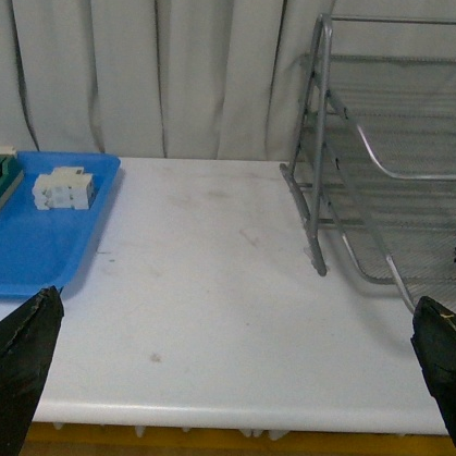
From the image, the width of the white terminal block is estimated at 3.3 inches.
Measured from the camera, the rack is 19.8 inches away.
The straight-line distance between the white terminal block at (63,189) and the rack at (321,151) is 13.7 inches.
The distance from the camera to the white terminal block is 23.9 inches.
